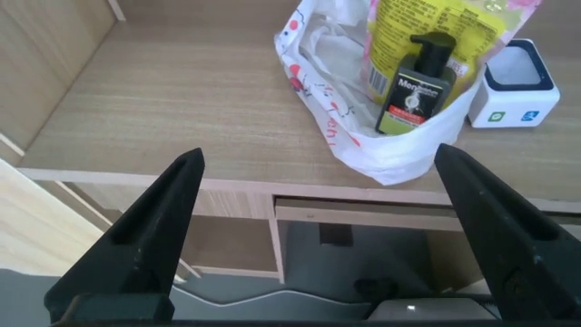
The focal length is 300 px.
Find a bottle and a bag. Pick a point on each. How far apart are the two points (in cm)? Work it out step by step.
Bottle: pixel (424, 80), depth ≈ 32.1 cm
Bag: pixel (320, 41), depth ≈ 50.2 cm
Gap across the image ≈ 15.5 cm
Depth gap = 50.2 − 32.1 = 18.1 cm
Distance = √(gap across the image² + depth gap²) = √(15.5² + 18.1²) = 23.8 cm
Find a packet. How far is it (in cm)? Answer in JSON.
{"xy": [483, 22], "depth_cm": 29.3}
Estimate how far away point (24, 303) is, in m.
1.001
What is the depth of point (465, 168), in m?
0.110
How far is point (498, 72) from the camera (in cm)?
38.7
